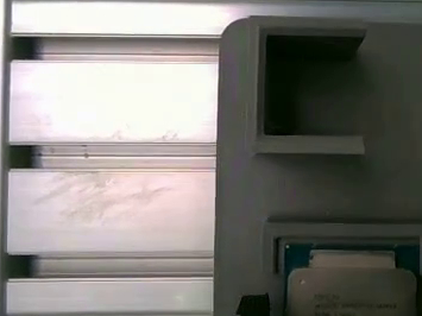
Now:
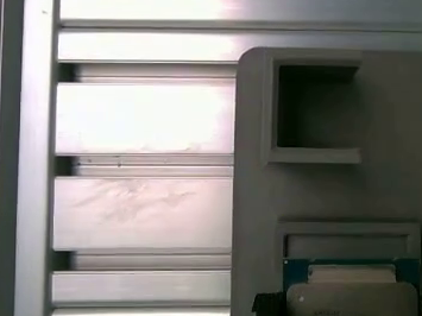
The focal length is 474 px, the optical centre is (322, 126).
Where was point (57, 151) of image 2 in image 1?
[11, 140]
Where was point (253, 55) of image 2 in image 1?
[238, 27]
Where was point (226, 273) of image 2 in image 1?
[208, 281]
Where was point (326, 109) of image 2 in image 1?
[324, 91]
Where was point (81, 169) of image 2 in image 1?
[42, 160]
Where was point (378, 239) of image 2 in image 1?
[385, 243]
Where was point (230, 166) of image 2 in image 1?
[212, 157]
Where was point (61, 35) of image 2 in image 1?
[15, 4]
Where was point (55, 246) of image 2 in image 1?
[9, 250]
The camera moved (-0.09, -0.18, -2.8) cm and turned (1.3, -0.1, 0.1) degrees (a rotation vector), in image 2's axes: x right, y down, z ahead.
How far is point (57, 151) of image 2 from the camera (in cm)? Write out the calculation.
Same point in image 1: (11, 140)
Lens distortion: too large to triangulate
Depth by eye: about 19.8 cm
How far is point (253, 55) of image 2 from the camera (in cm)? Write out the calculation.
Same point in image 1: (238, 27)
Lens distortion: small
With the camera's turn undone = (238, 27) rotated by (-1.3, 0.1, -0.1) degrees = (239, 38)
Shift in y = 38 - 55 = -17 px
Pixels from centre = 38 - 126 = -88 px
Depth = (focal length * move down - pixels from centre * move ahead) / shift = (474 * (-0.18) - (-88) * (-2.8)) / (-17) = (-85.32 - 246.4) / (-17) = -331.72 / (-17) = 19.5 cm
